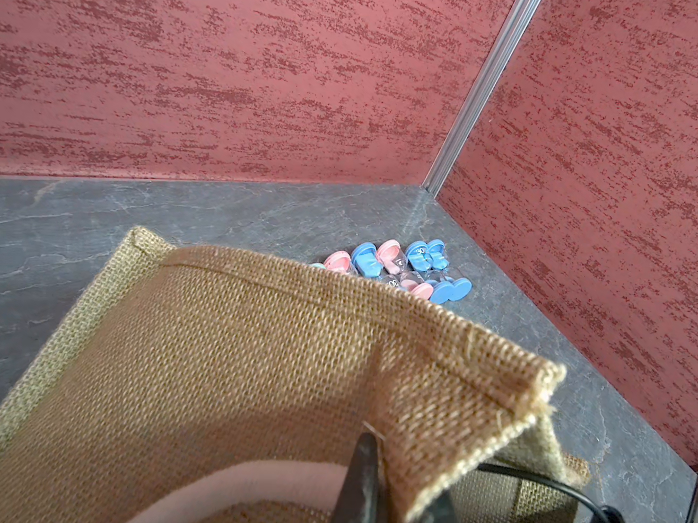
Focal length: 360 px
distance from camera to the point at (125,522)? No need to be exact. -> Its depth is about 120 mm.
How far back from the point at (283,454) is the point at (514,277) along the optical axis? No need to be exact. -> I'd say 652 mm.
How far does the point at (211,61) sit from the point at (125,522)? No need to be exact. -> Roughly 505 mm.
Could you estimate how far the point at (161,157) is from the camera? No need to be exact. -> 554 mm.
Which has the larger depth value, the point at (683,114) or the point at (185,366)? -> the point at (683,114)
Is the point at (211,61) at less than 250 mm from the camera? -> Nope.
